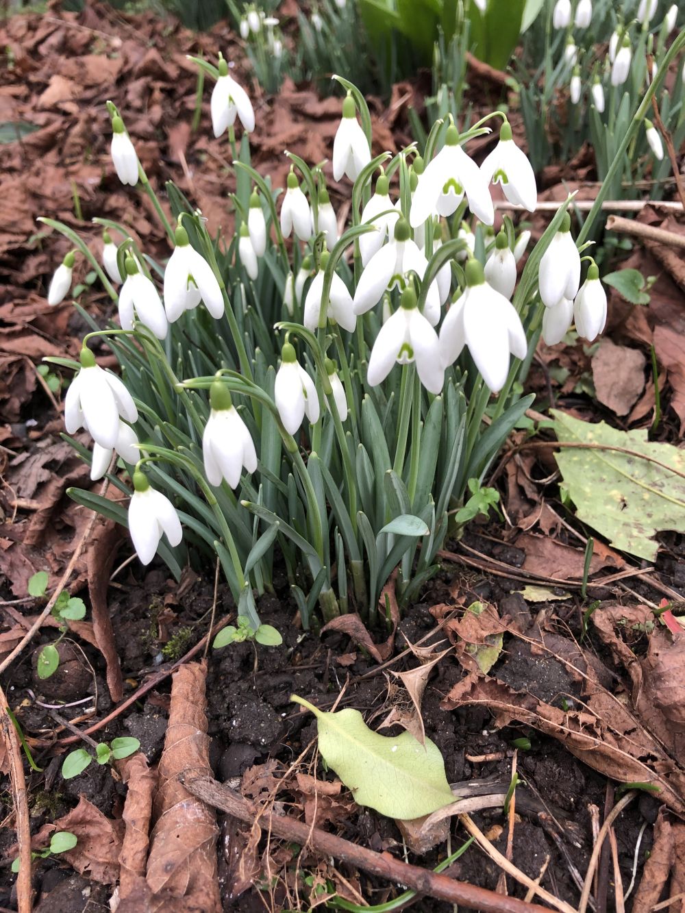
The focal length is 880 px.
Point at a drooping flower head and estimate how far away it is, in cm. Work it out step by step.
Position in the image: (226, 440)
Edges: (219, 381), (232, 488)
Size in the image = √((232 − 219)² + (488 − 381)²) = 108 px
Real size ≈ 3.5 cm
Distance = focal length × real size ÷ size in the image = 880 × 3.5 ÷ 108 = 28.5 cm
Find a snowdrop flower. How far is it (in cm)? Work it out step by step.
Position in the image: (483, 329)
Edges: (467, 263), (499, 389)
Size in the image = √((499 − 467)² + (389 − 263)²) = 130 px
Real size ≈ 3.9 cm
Distance = focal length × real size ÷ size in the image = 880 × 3.9 ÷ 130 = 26.4 cm
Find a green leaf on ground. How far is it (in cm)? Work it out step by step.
Position in the image: (382, 765)
Edges: (290, 699), (448, 803)
Size in the image = √((448 − 290)² + (803 − 699)²) = 189 px
Real size ≈ 6.9 cm
Distance = focal length × real size ÷ size in the image = 880 × 6.9 ÷ 189 = 32.1 cm
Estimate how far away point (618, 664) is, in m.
0.365
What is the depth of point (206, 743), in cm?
34.7
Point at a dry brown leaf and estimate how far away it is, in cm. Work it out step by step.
Position in the image: (135, 822)
Edges: (131, 896), (139, 751)
Size in the image = √((139 − 131)² + (896 − 751)²) = 145 px
Real size ≈ 5.3 cm
Distance = focal length × real size ÷ size in the image = 880 × 5.3 ÷ 145 = 32.2 cm
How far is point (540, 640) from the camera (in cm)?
37.2
